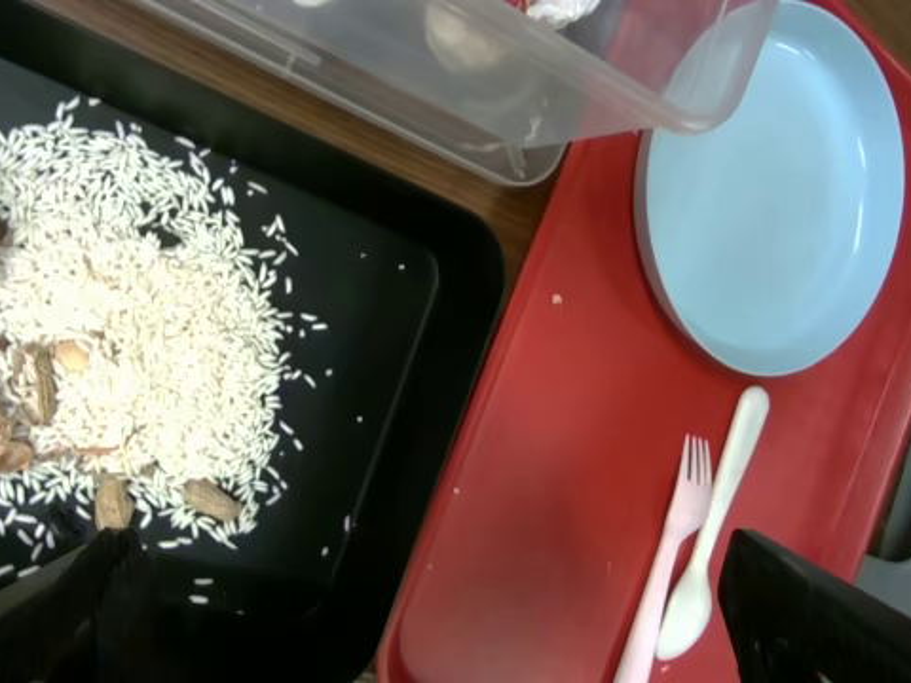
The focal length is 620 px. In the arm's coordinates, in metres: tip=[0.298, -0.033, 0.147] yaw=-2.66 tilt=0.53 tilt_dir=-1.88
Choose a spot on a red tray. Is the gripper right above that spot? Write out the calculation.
Red tray: at (524, 581)
Going straight down, the gripper lands at: (282, 395)
Offset right in the image: about 0.113 m
Offset up in the image: about -0.099 m
Image right, in the arm's axes = (cos(yaw), sin(yaw)) = (cos(-2.66), sin(-2.66)) = (-0.886, -0.463)
Image up, in the arm's axes = (-sin(yaw), cos(yaw)) = (0.463, -0.886)
Move = offset right * image right + offset up * image up = 0.113 * (-0.886, -0.463) + (-0.099) * (0.463, -0.886) = (-0.146, 0.035) m
Goal = tip + move = (0.298, -0.033) + (-0.146, 0.035) = (0.152, 0.002) m
Distance to move = sqrt((-0.146)^2 + 0.035^2) = 0.150 m
Lined up (within 0.02 m)? 0.150 >= 0.02, so no
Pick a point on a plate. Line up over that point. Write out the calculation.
Plate: at (769, 196)
Going straight down, the gripper lands at: (282, 395)
Offset right in the image: about 0.257 m
Offset up in the image: about 0.092 m
Image right, in the arm's axes = (cos(yaw), sin(yaw)) = (cos(-2.66), sin(-2.66)) = (-0.886, -0.463)
Image up, in the arm's axes = (-sin(yaw), cos(yaw)) = (0.463, -0.886)
Move = offset right * image right + offset up * image up = 0.257 * (-0.886, -0.463) + 0.092 * (0.463, -0.886) = (-0.185, -0.201) m
Goal = tip + move = (0.298, -0.033) + (-0.185, -0.201) = (0.113, -0.234) m
Distance to move = sqrt((-0.185)^2 + (-0.201)^2) = 0.273 m
Lined up to begin with (within 0.02 m)? 0.273 >= 0.02, so no
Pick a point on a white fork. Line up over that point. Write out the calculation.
White fork: at (693, 490)
Going straight down, the gripper lands at: (282, 395)
Offset right in the image: about 0.214 m
Offset up in the image: about -0.064 m
Image right, in the arm's axes = (cos(yaw), sin(yaw)) = (cos(-2.66), sin(-2.66)) = (-0.886, -0.463)
Image up, in the arm's axes = (-sin(yaw), cos(yaw)) = (0.463, -0.886)
Move = offset right * image right + offset up * image up = 0.214 * (-0.886, -0.463) + (-0.064) * (0.463, -0.886) = (-0.219, -0.042) m
Goal = tip + move = (0.298, -0.033) + (-0.219, -0.042) = (0.079, -0.075) m
Distance to move = sqrt((-0.219)^2 + (-0.042)^2) = 0.223 m
Lined up to begin with (within 0.02 m)? 0.223 >= 0.02, so no
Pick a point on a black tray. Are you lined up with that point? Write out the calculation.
Black tray: at (289, 625)
Going straight down, the gripper lands at: (282, 395)
Offset right in the image: about 0.001 m
Offset up in the image: about -0.094 m
Image right, in the arm's axes = (cos(yaw), sin(yaw)) = (cos(-2.66), sin(-2.66)) = (-0.886, -0.463)
Image up, in the arm's axes = (-sin(yaw), cos(yaw)) = (0.463, -0.886)
Move = offset right * image right + offset up * image up = 0.001 * (-0.886, -0.463) + (-0.094) * (0.463, -0.886) = (-0.044, 0.083) m
Goal = tip + move = (0.298, -0.033) + (-0.044, 0.083) = (0.254, 0.050) m
Distance to move = sqrt((-0.044)^2 + 0.083^2) = 0.094 m
Lined up (within 0.02 m)? 0.094 >= 0.02, so no
